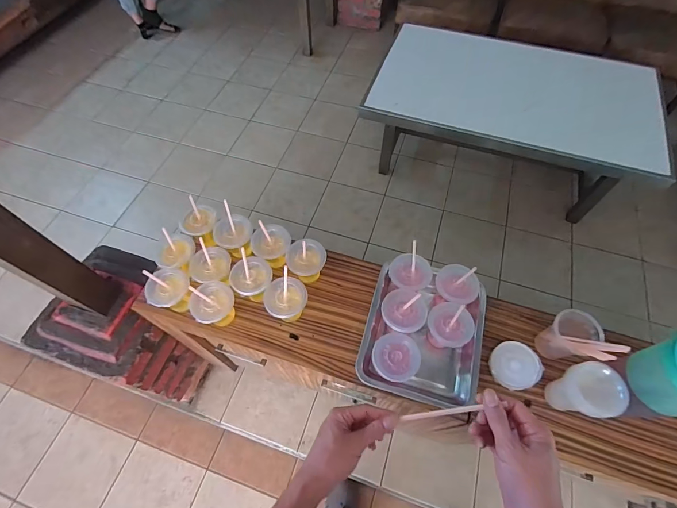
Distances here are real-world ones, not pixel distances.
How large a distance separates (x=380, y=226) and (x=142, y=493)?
1374 mm

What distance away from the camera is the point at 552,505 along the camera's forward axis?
0.357 m

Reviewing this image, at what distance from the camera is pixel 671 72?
5.597 feet

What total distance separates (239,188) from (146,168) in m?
0.568

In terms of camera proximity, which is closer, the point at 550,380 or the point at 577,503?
the point at 550,380

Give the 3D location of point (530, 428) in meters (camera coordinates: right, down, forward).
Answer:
(0.226, 0.205, 0.405)

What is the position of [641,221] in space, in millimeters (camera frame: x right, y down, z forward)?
(1387, -149, 1574)

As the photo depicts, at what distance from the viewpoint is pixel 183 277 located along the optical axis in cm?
75.5

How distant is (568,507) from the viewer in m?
1.106

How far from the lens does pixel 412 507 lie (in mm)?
1156

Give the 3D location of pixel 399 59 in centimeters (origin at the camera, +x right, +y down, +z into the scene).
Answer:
(25.4, -80.6, 142.4)

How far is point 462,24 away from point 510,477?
2153 millimetres

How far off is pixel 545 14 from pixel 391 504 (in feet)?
7.522

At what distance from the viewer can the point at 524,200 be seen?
5.436 ft

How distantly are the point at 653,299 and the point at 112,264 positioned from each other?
2.029 meters

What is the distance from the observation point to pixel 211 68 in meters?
2.206

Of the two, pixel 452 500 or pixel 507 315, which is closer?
pixel 507 315

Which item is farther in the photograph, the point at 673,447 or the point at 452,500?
the point at 452,500

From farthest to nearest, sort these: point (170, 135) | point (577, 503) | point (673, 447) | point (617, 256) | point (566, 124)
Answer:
point (170, 135) → point (617, 256) → point (566, 124) → point (577, 503) → point (673, 447)

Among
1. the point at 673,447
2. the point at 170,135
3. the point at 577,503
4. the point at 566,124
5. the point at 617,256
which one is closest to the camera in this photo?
the point at 673,447

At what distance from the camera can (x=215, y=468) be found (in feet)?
4.062

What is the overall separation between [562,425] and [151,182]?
196.7 cm

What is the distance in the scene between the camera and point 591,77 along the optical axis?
1.311m
